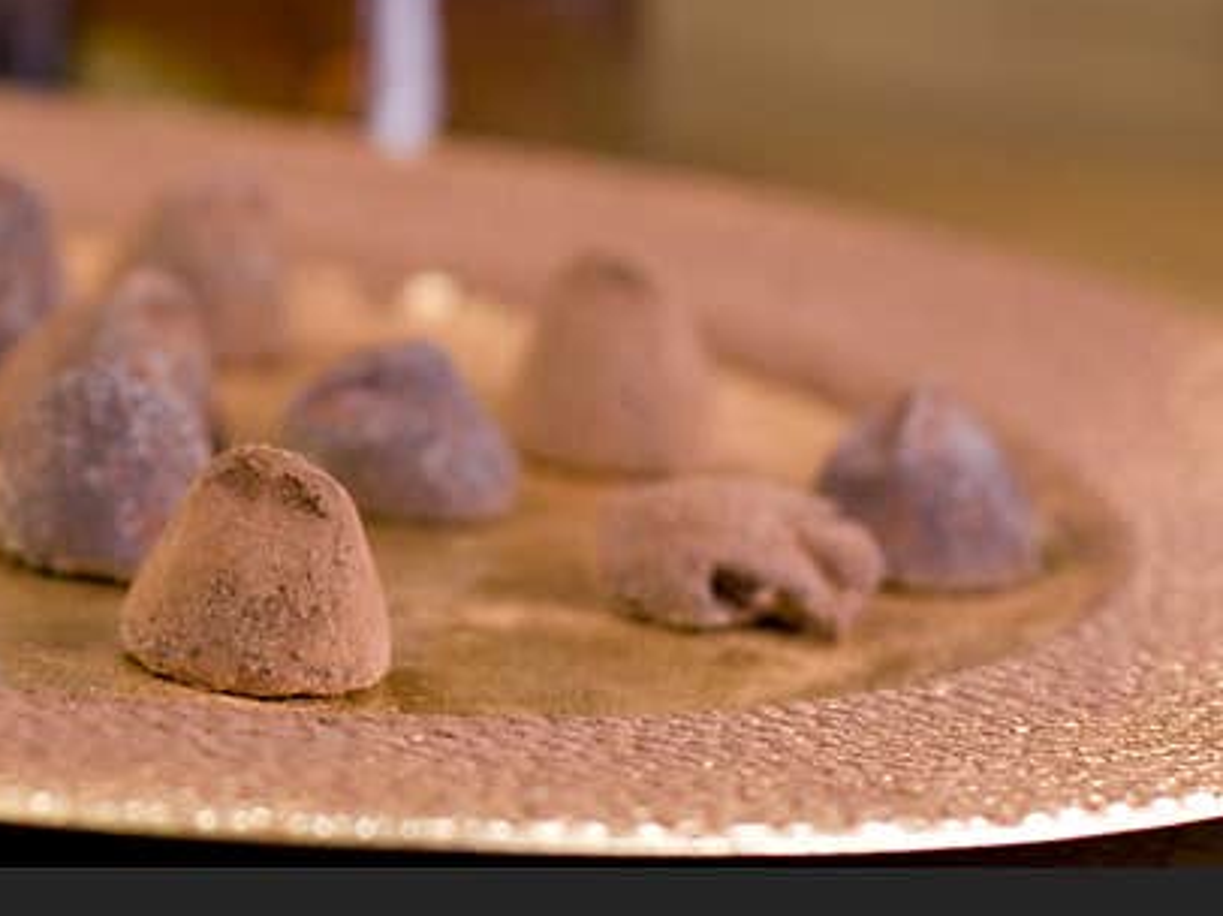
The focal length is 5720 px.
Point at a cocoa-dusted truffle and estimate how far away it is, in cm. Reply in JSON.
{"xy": [736, 555], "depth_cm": 58.9}
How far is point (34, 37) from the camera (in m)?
0.836
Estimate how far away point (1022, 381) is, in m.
0.691
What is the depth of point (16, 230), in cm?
66.0
